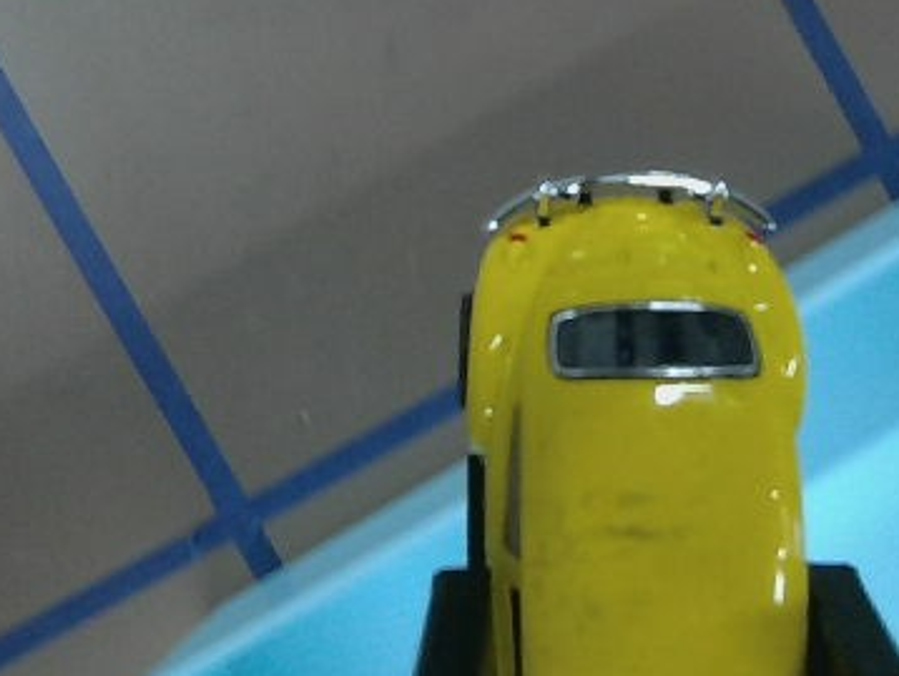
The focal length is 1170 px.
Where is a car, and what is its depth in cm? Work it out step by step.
Location: (634, 340)
Opposite edges: (478, 500), (800, 491)
Size in pixels = sqrt((800 - 478)^2 + (500 - 491)^2) = 322 px
Physical size: about 4.0 cm
Depth = focal length * physical size / size in pixels = 1170 * 4.0 / 322 = 14.5 cm
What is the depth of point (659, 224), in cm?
16.0
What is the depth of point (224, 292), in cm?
37.4
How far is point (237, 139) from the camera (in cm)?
37.5
